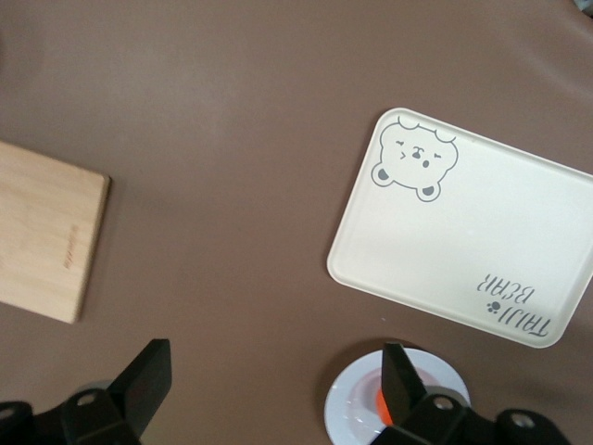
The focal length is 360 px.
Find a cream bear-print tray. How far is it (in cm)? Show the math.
Position in the image: (466, 229)
Edge pixels: (442, 316), (503, 144)
Apparent span = sqrt((503 - 442)^2 + (316 - 144)^2) = 182 px
True span ≈ 27.0 cm
Distance = focal length * true span / apparent span = 360 * 27.0 / 182 = 53.4 cm
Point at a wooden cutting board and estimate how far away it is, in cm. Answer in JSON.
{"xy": [52, 199], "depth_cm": 52.5}
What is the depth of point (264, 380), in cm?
57.9
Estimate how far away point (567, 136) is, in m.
0.509
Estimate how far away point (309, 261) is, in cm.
54.7
